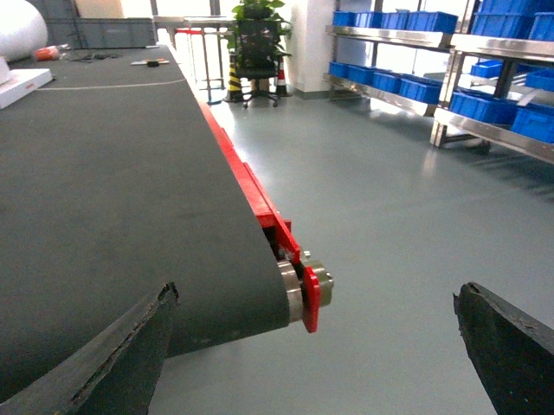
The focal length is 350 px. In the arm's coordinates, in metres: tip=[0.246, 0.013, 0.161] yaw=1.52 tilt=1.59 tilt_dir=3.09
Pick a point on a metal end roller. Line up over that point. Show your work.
Metal end roller: at (293, 291)
Where the gripper would land: below the picture
Gap right in the picture: about 0.004 m
Gap up in the picture: about 0.261 m
Picture right, in the arm's axes = (cos(yaw), sin(yaw)) = (cos(1.52), sin(1.52)) = (0.051, 0.999)
Picture up, in the arm's axes = (-sin(yaw), cos(yaw)) = (-0.999, 0.051)
Move = gap right * picture right + gap up * picture up = 0.004 * (0.051, 0.999) + 0.261 * (-0.999, 0.051) = (-0.261, 0.017) m
Target = tip + move = (0.246, 0.013) + (-0.261, 0.017) = (-0.015, 0.030) m
Distance to move = sqrt((-0.261)^2 + 0.017^2) = 0.262 m
Lined up before the move (within 0.02 m)? 0.262 >= 0.02, so no
